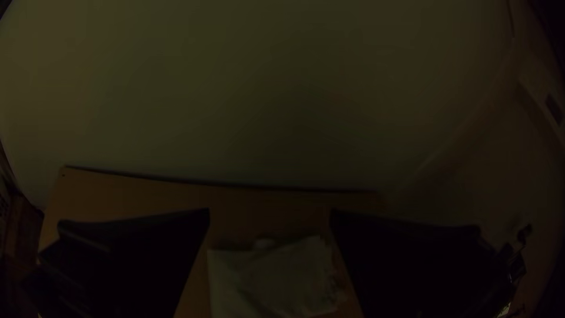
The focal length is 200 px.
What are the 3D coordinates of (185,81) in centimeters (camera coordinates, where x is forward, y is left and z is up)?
(32.3, 15.0, 14.3)

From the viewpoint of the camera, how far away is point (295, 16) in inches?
10.89

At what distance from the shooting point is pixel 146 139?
1.292 feet

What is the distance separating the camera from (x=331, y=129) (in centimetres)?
50.7

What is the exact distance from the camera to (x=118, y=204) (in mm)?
371

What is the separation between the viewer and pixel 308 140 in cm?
52.1

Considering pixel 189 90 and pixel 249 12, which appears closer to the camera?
pixel 249 12

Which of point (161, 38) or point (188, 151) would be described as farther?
point (188, 151)

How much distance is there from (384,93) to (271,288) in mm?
550

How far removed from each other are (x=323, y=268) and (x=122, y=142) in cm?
59.7

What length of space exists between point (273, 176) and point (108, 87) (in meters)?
0.497

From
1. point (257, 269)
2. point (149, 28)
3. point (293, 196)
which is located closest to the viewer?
point (149, 28)

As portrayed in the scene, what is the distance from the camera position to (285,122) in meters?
0.456

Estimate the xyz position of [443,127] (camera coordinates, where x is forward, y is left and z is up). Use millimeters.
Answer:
(662, -788, 154)

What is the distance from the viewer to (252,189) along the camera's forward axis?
58.9cm

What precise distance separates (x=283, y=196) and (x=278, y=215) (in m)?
0.073

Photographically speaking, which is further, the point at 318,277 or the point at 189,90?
the point at 318,277

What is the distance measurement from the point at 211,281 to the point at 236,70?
41.8 cm

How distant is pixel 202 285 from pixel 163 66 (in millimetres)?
427

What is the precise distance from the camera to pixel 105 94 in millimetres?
280

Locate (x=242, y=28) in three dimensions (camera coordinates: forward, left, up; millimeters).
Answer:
(278, 45, 216)

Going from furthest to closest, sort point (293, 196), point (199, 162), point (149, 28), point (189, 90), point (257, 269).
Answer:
1. point (293, 196)
2. point (199, 162)
3. point (257, 269)
4. point (189, 90)
5. point (149, 28)

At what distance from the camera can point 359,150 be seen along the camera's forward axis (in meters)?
0.617
